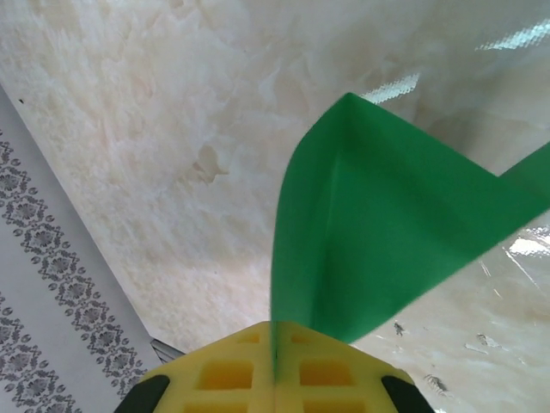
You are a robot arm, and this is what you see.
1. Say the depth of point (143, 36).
I'd estimate 241 mm.
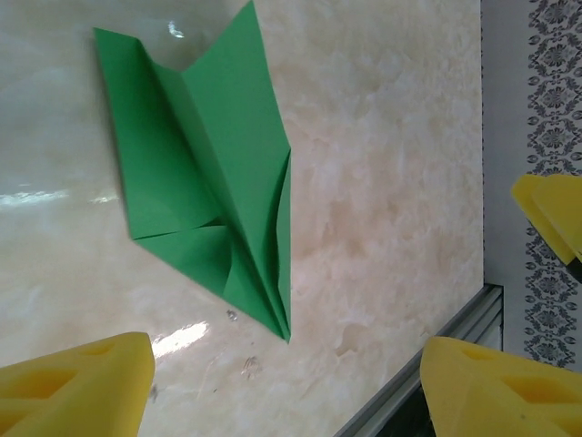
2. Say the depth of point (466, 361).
I'd estimate 74 mm.
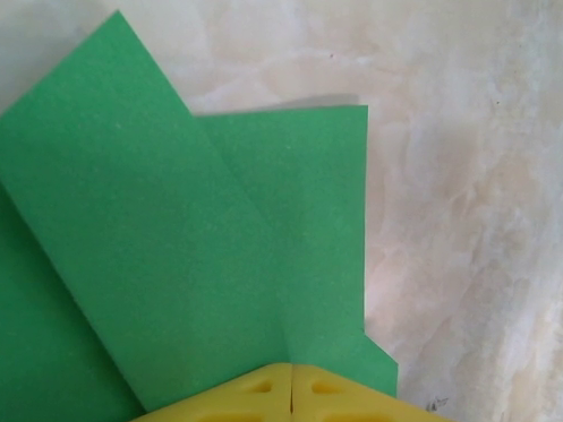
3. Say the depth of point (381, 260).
I'd estimate 111 mm.
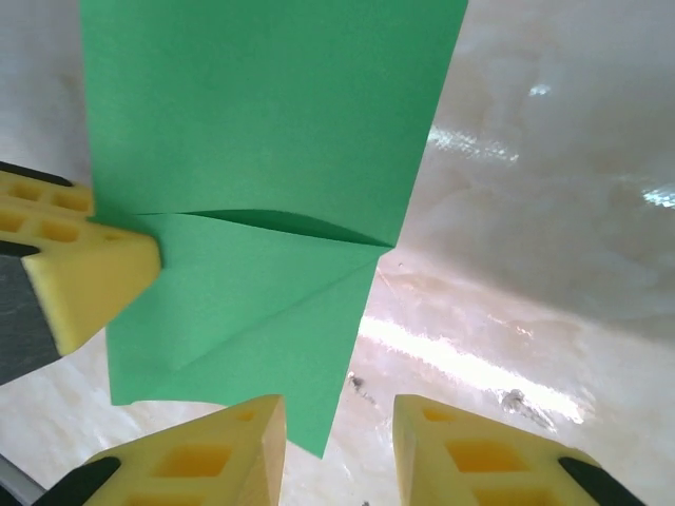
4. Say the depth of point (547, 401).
I'd estimate 122 mm.
